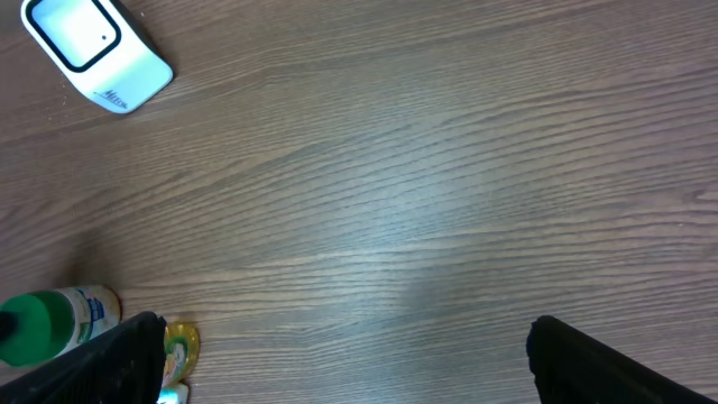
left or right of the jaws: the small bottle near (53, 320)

Left

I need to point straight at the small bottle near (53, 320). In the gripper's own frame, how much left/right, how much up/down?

Left: 285 millimeters, down: 171 millimeters

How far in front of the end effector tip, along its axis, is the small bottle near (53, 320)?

Approx. 186 millimeters

